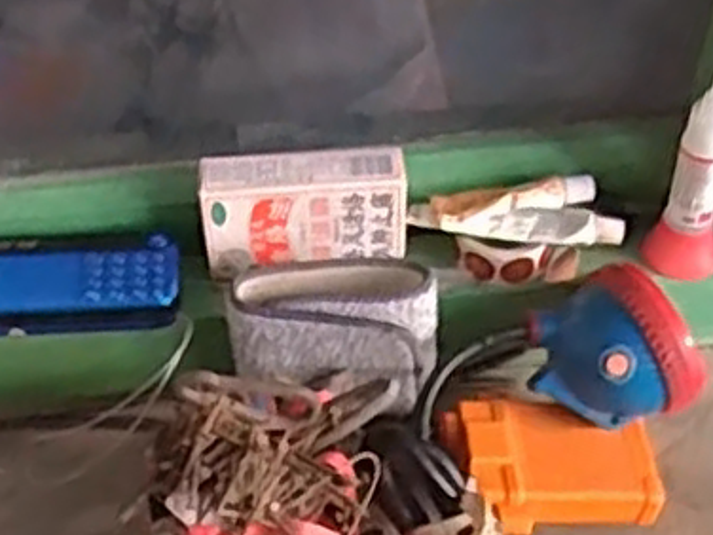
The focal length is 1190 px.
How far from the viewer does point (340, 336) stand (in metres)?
0.587

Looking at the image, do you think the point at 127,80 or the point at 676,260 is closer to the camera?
the point at 676,260

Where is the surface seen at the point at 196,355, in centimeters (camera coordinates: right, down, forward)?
(-8.4, 4.7, 62.1)

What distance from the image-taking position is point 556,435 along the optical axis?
1.985 ft

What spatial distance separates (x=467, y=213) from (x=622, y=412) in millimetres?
129

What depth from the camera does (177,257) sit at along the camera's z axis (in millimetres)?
629

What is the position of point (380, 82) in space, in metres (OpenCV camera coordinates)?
(0.031, -0.244, 1.572)

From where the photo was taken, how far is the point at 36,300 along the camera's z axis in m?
0.608

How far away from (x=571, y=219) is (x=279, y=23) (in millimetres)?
1123

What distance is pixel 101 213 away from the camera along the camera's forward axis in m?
0.641

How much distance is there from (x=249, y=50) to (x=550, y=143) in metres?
1.030

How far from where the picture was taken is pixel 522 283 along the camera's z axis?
633mm

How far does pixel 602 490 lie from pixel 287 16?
1.221 m

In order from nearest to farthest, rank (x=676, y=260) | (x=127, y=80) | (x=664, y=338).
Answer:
(x=664, y=338), (x=676, y=260), (x=127, y=80)

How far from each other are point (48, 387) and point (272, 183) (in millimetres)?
177

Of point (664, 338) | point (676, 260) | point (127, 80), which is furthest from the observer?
point (127, 80)

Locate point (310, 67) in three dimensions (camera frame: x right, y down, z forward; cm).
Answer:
(-6.4, -27.3, 161.9)

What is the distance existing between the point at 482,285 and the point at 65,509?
250 millimetres

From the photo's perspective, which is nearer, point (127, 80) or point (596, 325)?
point (596, 325)

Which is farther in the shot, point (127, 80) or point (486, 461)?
point (127, 80)

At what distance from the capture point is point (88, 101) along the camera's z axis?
1516 millimetres

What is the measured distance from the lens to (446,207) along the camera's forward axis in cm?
63.5

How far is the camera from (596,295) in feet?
1.986
